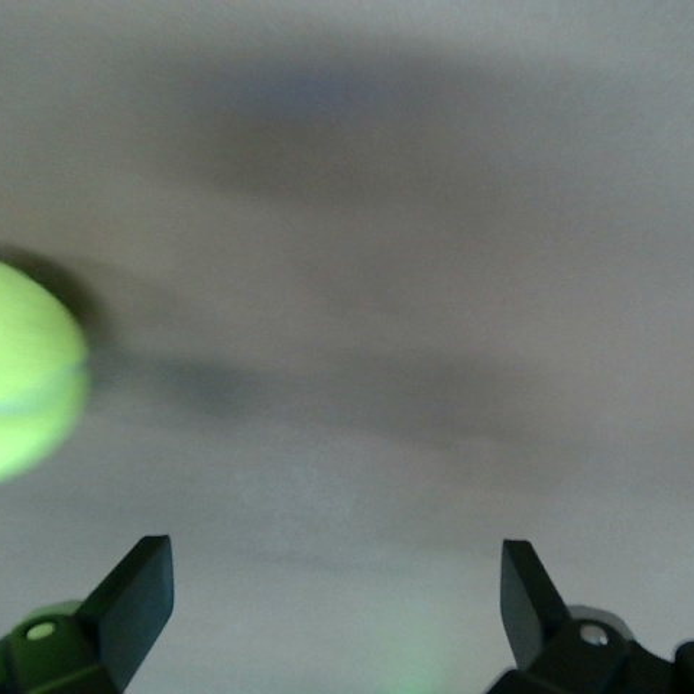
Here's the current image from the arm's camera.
[INFO] fingertips → the tennis ball @ (2, 383) (centimetres): 11
